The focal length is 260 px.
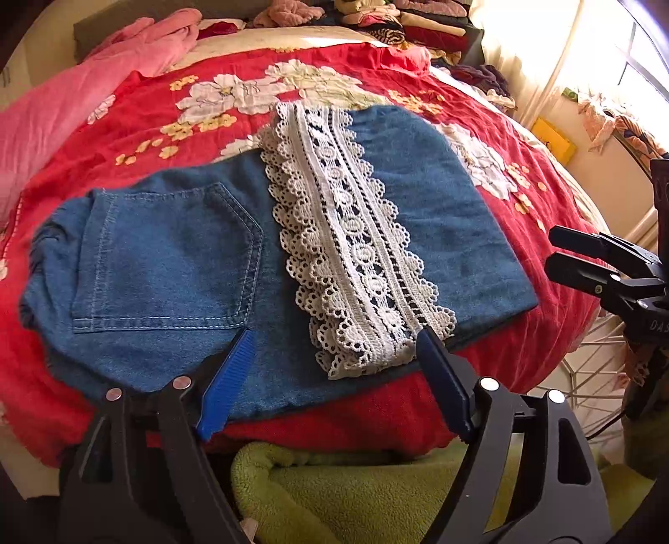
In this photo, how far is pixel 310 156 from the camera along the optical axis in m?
0.162

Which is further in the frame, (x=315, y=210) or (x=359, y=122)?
(x=359, y=122)

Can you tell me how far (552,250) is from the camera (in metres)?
0.196

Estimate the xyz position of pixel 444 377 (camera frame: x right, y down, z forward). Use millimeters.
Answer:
(39, 39, 79)

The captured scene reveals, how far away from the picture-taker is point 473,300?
14.6 cm

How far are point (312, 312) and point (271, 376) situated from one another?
0.038m

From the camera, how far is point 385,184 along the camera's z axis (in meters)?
0.172

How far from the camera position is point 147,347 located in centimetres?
9.0

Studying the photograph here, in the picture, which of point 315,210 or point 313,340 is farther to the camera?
point 315,210

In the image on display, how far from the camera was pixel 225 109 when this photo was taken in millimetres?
249

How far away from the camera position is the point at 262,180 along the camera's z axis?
164 millimetres

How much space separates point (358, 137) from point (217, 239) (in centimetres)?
13.4

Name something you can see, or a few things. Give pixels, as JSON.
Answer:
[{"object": "green fleece sleeve", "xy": [356, 493]}, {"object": "white lace band", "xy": [356, 250]}, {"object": "red floral blanket", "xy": [556, 293]}]

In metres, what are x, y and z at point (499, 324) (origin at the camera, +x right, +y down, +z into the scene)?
(0.108, 0.037, 0.140)

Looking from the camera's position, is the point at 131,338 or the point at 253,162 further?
the point at 253,162

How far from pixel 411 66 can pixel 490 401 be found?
2.124 ft

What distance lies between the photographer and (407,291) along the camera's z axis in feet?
0.456

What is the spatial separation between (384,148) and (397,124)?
0.140 feet
